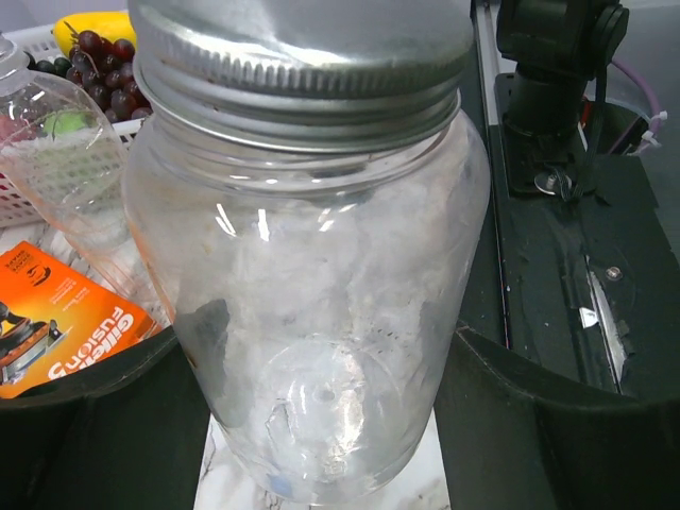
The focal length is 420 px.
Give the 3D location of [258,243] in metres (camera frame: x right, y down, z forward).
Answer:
(-0.012, -0.002, 0.058)

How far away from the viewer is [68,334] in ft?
0.998

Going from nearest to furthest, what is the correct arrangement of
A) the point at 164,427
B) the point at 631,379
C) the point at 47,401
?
the point at 47,401
the point at 164,427
the point at 631,379

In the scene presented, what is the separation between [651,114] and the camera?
0.406 metres

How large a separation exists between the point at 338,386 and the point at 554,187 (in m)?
0.344

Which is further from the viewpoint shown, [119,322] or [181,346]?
[119,322]

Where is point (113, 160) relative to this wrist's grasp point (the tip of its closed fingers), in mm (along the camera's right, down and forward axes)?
(-131, -78, 98)

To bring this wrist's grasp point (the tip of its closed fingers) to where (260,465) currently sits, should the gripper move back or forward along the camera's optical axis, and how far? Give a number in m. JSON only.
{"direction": "back", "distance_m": 0.035}

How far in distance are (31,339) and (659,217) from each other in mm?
495

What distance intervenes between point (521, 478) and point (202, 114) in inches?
2.94

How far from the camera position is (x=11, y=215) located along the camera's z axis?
1.323 feet

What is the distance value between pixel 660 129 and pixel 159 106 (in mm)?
481

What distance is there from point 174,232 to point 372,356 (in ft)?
0.133

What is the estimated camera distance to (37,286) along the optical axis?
33.8 cm

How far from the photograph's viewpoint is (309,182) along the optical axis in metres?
0.055

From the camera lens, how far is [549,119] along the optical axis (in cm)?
37.6

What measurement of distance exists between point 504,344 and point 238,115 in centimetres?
27.9

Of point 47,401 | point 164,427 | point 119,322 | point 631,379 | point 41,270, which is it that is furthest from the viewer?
point 41,270

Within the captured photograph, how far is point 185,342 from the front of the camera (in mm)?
87

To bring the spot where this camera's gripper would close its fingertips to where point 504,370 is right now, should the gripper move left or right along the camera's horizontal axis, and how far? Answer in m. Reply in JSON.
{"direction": "right", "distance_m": 0.040}

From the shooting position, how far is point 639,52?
0.477 metres

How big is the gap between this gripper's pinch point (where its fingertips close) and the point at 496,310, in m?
0.197

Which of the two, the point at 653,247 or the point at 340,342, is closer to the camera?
the point at 340,342

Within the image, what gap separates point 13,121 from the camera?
21.1cm

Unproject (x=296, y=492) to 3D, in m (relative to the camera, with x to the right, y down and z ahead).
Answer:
(-0.013, 0.068, 0.121)

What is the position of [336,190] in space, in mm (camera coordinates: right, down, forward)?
(-1, -9, 56)

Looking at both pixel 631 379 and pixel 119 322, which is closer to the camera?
pixel 631 379
